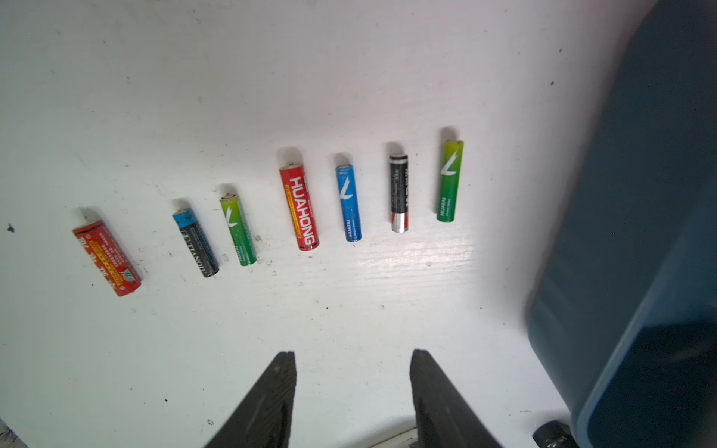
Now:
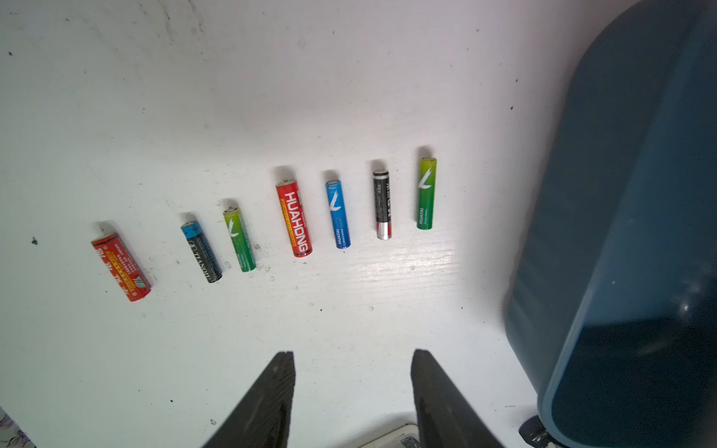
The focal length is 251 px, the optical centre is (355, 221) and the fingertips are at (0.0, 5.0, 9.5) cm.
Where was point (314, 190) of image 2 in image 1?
[323, 176]
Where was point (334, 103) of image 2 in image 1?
[347, 75]
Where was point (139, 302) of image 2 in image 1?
[128, 297]
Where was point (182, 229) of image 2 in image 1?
[173, 217]
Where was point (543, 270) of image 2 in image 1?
[578, 267]
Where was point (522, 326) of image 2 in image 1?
[549, 328]
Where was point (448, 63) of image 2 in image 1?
[482, 28]
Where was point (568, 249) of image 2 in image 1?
[615, 245]
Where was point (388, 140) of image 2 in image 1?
[408, 119]
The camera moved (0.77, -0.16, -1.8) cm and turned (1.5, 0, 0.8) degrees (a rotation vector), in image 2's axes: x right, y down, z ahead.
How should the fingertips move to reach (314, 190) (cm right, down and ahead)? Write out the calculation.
In image 1: (323, 176)
Lens distortion: small
With the camera's turn undone = (323, 176) rotated by (-1.5, 0, -0.8) degrees = (323, 183)
Shift in x = 323 - 314 = 9 px, too small to triangulate
Depth ≈ 16.6 cm
Right of the camera ≈ -2.7 cm
Down from the camera ≈ -1.9 cm
From the fingertips = (right, down, depth) - fingertips = (-2.7, -1.9, 16.6) - (0.0, 5.0, 9.5) = (-2.7, -6.9, 7.1) cm
Between the fingers? no
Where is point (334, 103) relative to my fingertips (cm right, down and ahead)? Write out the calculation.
In image 1: (347, 75)
Lens distortion: small
With the camera's turn undone = (347, 75) rotated by (-1.5, 0, -0.8) degrees = (345, 84)
Shift in y = 84 - 103 = -19 px
Pixels from centre = 84 - 221 = -137 px
Depth = (focal length · move down - pixels from centre · move ahead) / shift = (251 · (-0.16) - (-137) · (-1.8)) / (-19) = (-40.16 - 246.6) / (-19) = -286.76 / (-19) = 15.1 cm
Right of the camera ≈ -1.3 cm
Down from the camera ≈ -6.6 cm
From the fingertips = (right, down, depth) - fingertips = (-1.3, -6.6, 15.1) - (0.0, 5.0, 9.5) = (-1.3, -11.6, 5.6) cm
Between the fingers? no
